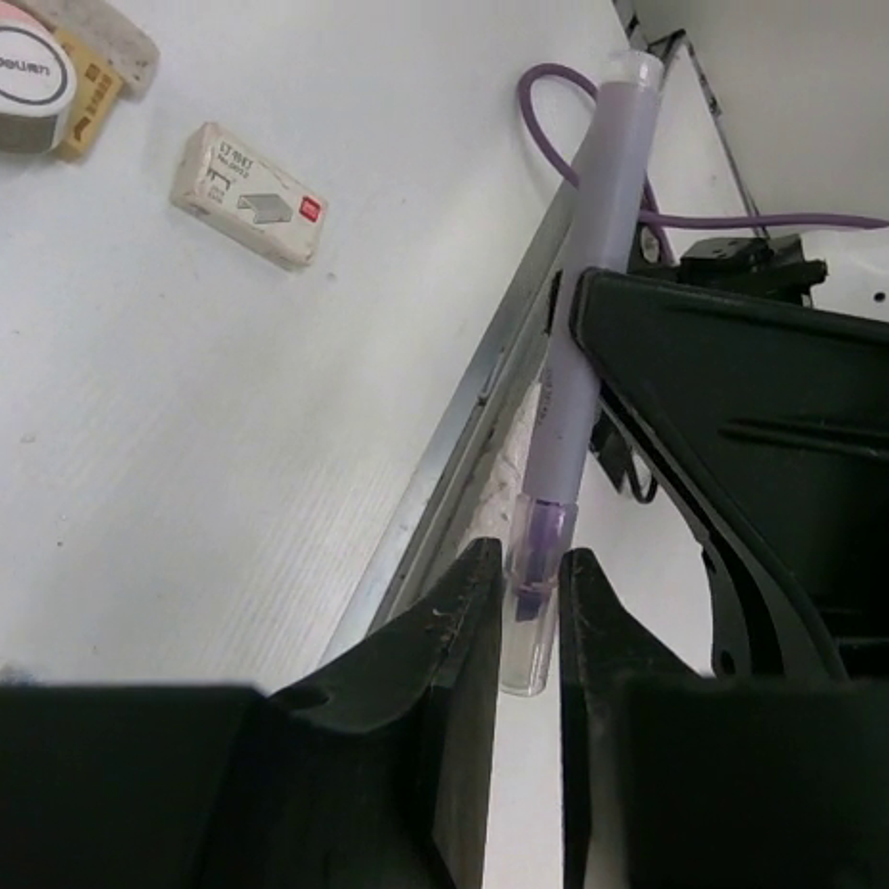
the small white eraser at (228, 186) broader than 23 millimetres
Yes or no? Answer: yes
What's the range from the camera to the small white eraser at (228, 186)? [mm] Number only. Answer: 274
